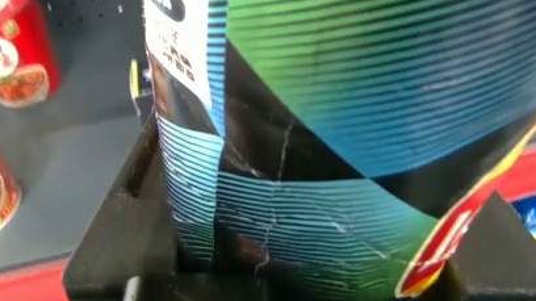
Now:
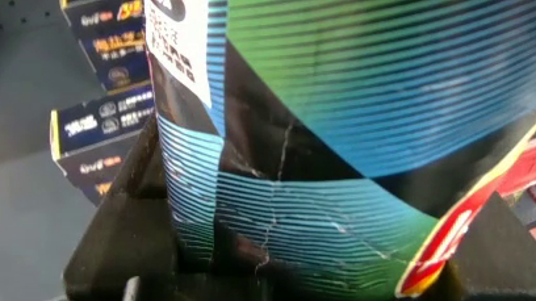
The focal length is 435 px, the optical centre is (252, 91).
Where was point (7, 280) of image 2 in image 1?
[73, 220]
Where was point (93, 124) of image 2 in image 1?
hidden
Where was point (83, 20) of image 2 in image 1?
hidden
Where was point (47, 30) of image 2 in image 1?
[121, 25]
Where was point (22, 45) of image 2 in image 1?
[98, 35]
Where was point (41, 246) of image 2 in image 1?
[104, 195]
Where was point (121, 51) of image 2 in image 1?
hidden
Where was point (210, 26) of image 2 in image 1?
on the gripper
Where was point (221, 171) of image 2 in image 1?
on the gripper
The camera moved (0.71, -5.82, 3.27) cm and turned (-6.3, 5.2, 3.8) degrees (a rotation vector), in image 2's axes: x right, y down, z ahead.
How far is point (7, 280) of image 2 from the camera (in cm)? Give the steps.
Match in image 1: (73, 220)
Lens distortion: small
With the camera's turn undone = (73, 220) rotated by (6.3, -5.2, -3.8) degrees = (38, 187)
Shift in y = 187 - 280 = -93 px
Pixels from centre = 187 - 91 = 96 px
Depth = (focal length × move down - pixels from centre × move ahead) / shift = (435 × (-5.82) - 96 × 3.27) / (-93) = (-2531.7 - 313.92) / (-93) = -2845.62 / (-93) = 30.6 cm
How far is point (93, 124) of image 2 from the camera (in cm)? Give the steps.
Match in image 1: hidden, so can't triangulate
Depth ≈ 25.1 cm
